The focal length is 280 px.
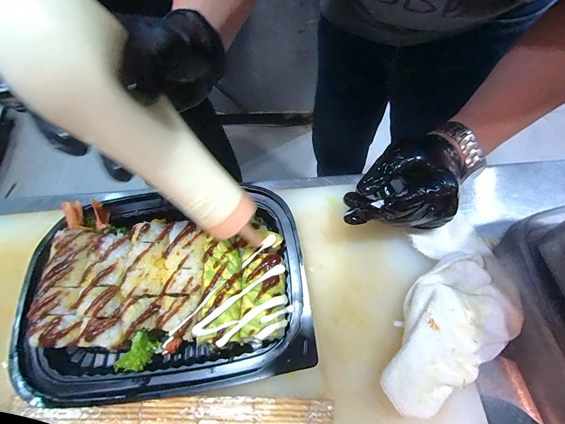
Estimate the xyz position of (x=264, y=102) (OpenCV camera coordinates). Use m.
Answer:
(-0.075, -0.472, 1.209)

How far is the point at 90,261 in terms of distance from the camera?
0.838 ft

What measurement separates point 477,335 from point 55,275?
1.220ft

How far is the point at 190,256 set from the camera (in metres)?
0.254

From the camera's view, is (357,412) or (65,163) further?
(65,163)

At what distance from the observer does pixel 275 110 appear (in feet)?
4.092

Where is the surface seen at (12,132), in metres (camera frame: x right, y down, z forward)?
(-1.263, -0.373, 1.348)

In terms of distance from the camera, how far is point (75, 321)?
23.7 centimetres

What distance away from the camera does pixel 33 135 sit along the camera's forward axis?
1.354 meters

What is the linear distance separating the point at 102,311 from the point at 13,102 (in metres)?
0.163

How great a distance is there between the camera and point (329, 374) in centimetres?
24.6

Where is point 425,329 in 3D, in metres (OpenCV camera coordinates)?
(0.122, 0.100, 0.235)

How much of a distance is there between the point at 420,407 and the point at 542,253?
204mm

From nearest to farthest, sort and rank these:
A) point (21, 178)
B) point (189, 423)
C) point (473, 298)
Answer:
point (189, 423) < point (473, 298) < point (21, 178)

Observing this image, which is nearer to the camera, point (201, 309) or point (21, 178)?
point (201, 309)

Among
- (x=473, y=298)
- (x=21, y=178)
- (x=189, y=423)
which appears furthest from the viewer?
(x=21, y=178)

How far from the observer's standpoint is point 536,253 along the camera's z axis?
28.6 centimetres

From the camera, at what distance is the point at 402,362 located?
0.749ft

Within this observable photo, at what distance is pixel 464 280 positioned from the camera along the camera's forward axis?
0.261 meters

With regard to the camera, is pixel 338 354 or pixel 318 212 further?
pixel 318 212

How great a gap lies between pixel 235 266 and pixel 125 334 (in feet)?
0.333

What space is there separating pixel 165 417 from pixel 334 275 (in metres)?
0.189

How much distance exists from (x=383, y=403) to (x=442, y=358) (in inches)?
2.48
